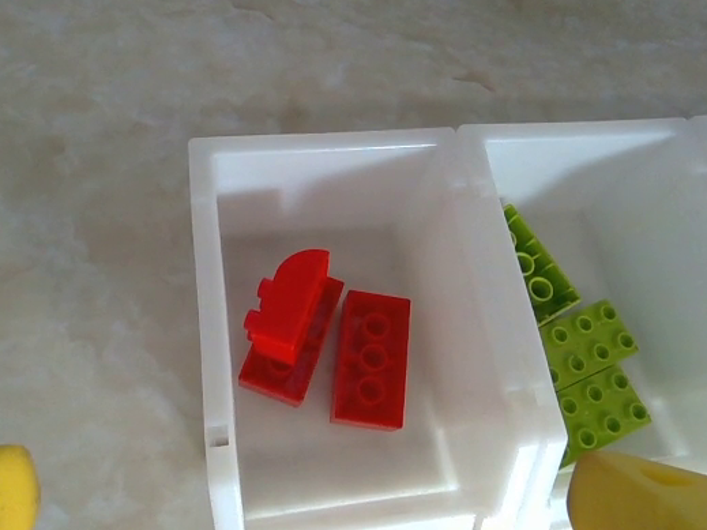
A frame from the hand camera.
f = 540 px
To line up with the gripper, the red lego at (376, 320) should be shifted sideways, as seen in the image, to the left.
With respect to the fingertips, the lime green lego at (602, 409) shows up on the right side of the frame.
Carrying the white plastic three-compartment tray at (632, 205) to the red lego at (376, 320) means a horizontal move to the left in the frame.
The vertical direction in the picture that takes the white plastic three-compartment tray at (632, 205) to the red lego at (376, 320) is down.
